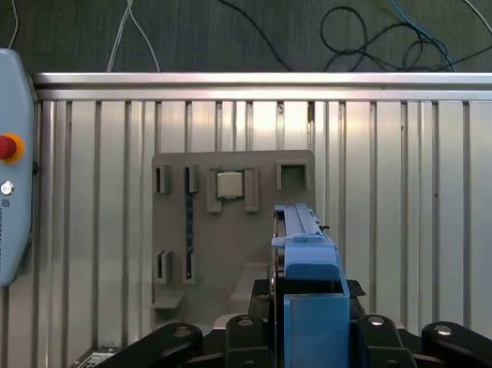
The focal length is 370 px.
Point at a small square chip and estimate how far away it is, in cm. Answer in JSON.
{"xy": [228, 184], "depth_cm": 46.3}
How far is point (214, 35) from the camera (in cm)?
134.3
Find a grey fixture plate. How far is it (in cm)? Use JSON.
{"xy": [199, 235], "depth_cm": 47.2}
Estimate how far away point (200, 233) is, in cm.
47.2
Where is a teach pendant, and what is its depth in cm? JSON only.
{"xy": [1, 179], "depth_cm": 45.2}
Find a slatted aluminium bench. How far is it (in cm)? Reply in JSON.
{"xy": [451, 207], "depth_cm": 47.7}
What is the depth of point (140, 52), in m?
1.35
